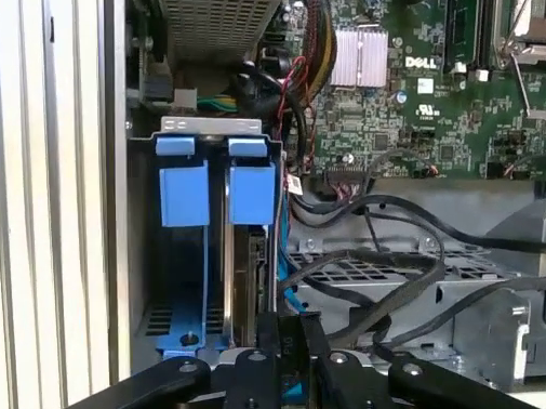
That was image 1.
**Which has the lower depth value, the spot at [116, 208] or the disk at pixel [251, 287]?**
The spot at [116, 208].

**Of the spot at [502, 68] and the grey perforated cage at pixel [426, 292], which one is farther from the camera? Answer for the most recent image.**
The spot at [502, 68].

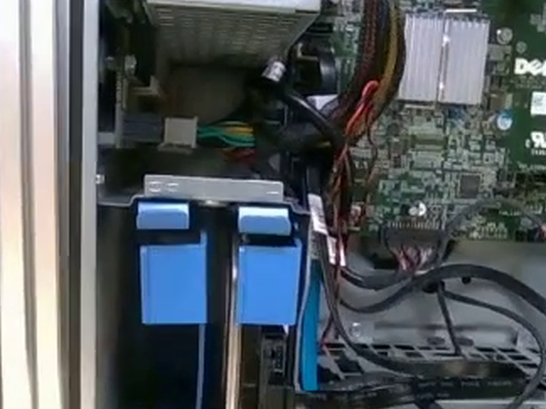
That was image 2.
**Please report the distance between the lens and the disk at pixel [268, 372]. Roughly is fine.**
0.22 m.

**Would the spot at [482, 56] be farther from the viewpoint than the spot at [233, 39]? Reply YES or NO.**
YES.

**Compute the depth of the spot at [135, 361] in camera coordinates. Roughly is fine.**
0.35 m.

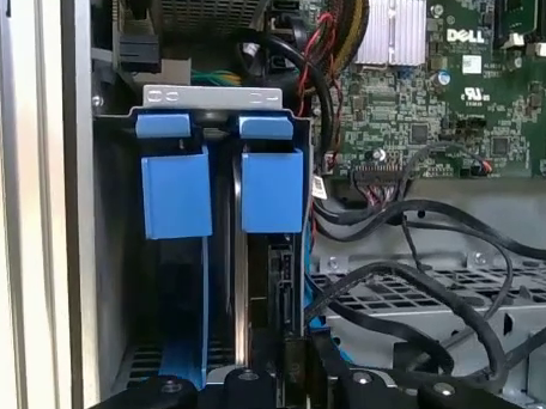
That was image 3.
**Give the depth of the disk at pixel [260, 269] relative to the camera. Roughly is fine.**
0.16 m.

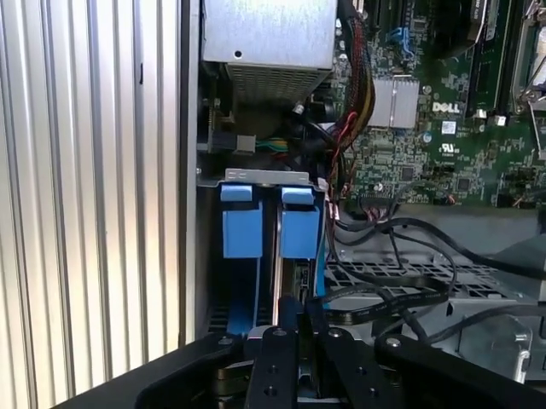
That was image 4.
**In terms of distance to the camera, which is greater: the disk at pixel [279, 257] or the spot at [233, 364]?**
The disk at pixel [279, 257].

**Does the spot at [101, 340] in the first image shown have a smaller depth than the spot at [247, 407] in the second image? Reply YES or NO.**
NO.

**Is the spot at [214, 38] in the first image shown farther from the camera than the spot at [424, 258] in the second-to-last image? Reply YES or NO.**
NO.

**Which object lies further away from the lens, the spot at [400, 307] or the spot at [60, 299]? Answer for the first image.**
The spot at [60, 299].

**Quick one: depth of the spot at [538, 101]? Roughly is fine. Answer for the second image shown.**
0.36 m.

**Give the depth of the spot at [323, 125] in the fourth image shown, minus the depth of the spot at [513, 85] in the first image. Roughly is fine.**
-0.09 m.

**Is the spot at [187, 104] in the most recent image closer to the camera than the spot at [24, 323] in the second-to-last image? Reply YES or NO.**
YES.

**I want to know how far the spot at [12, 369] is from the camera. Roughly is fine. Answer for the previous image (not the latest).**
0.29 m.

